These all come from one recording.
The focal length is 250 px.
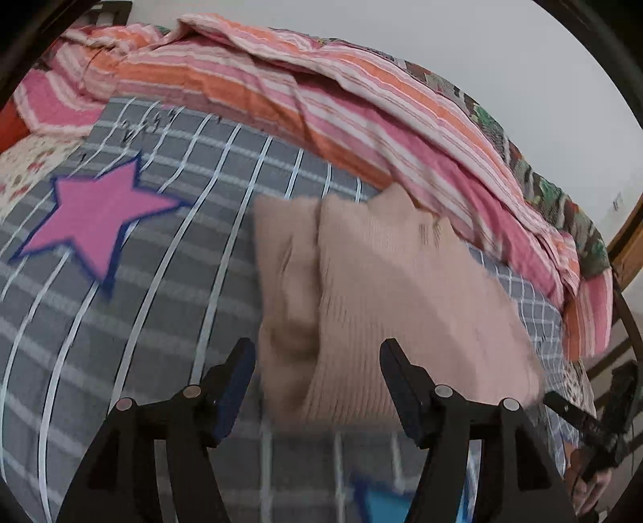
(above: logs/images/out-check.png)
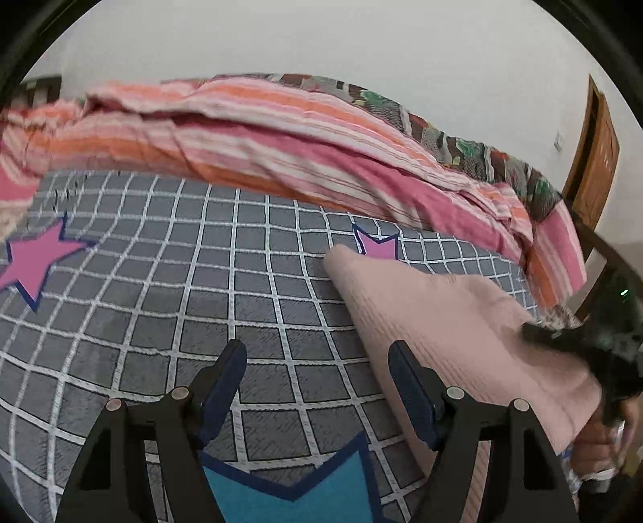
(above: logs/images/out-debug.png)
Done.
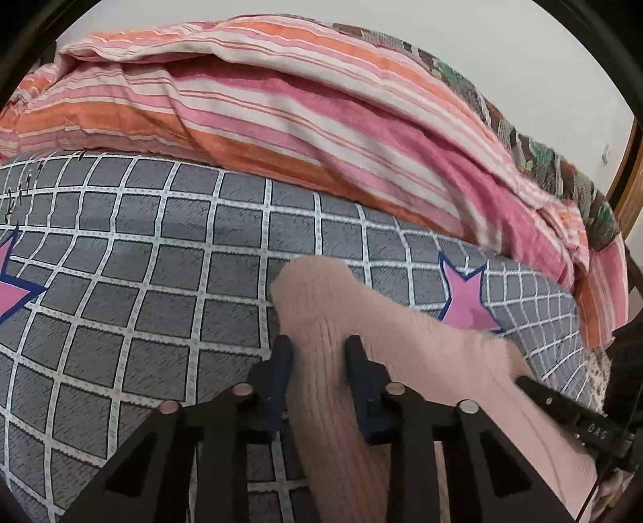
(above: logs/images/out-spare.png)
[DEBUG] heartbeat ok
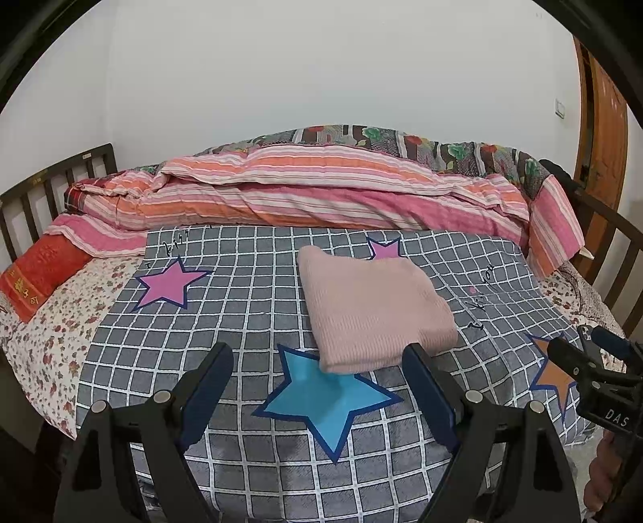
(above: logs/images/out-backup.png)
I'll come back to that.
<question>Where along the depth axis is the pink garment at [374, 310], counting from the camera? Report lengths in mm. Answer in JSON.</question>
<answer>{"result_mm": 330}</answer>
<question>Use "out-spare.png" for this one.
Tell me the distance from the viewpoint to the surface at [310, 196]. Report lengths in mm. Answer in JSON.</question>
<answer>{"result_mm": 206}</answer>
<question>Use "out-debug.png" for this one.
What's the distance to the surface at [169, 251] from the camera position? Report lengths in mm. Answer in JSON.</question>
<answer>{"result_mm": 240}</answer>
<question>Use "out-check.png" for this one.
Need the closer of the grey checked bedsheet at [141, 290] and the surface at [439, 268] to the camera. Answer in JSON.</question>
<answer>{"result": "grey checked bedsheet at [141, 290]"}</answer>
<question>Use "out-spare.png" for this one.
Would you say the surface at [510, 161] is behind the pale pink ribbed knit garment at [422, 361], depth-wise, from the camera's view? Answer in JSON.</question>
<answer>{"result": true}</answer>
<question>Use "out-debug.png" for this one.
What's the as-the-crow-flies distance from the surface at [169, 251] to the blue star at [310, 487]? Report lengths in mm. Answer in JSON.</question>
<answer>{"result_mm": 258}</answer>
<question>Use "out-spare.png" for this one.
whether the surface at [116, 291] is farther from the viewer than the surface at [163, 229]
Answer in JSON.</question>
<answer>{"result": false}</answer>
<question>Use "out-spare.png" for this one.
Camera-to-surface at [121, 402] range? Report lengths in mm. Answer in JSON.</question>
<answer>{"result_mm": 83}</answer>
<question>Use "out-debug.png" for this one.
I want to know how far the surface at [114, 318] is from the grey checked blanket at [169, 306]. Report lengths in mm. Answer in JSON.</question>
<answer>{"result_mm": 51}</answer>
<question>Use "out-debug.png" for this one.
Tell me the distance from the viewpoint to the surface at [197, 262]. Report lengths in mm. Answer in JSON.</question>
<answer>{"result_mm": 241}</answer>
